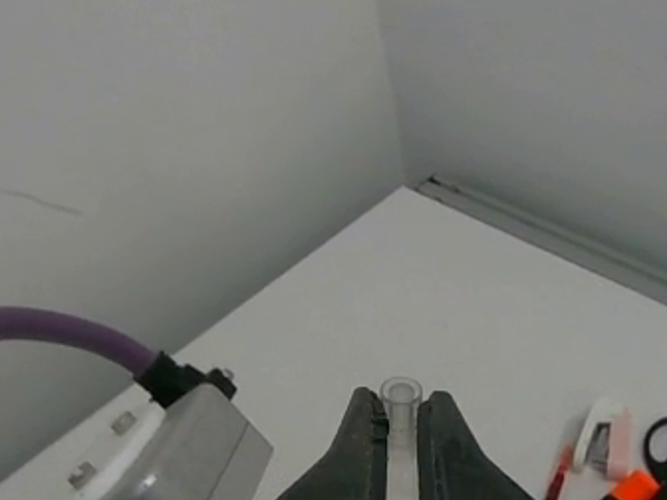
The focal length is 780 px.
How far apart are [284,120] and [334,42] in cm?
10.5

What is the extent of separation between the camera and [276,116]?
2.924 ft

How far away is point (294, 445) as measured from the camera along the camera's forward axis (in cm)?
67.3

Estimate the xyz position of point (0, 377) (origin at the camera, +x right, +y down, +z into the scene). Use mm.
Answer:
(-321, 125, 787)

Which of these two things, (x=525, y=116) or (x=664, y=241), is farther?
(x=525, y=116)

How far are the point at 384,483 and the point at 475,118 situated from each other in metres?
0.835

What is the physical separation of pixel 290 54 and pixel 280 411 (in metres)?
0.395

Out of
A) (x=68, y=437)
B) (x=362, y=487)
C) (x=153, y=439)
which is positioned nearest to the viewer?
(x=362, y=487)

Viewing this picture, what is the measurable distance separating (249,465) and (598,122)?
671mm

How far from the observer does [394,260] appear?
0.836m

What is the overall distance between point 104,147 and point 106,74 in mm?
69

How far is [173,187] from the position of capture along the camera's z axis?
83.8 cm

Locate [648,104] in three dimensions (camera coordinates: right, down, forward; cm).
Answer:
(29.2, -13.6, 70.4)

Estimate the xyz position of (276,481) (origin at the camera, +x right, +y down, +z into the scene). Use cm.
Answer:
(-4.6, 19.3, 65.0)

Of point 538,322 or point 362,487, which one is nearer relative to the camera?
point 362,487

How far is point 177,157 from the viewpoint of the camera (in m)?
0.827

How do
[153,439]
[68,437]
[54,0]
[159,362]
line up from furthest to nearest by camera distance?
[68,437] → [54,0] → [159,362] → [153,439]

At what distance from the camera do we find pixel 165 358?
19.7 centimetres

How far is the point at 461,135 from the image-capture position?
935 mm

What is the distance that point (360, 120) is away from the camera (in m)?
0.980

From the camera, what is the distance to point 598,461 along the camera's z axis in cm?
58.1

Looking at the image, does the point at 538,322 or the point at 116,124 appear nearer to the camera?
the point at 538,322

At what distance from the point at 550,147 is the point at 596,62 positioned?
124 millimetres
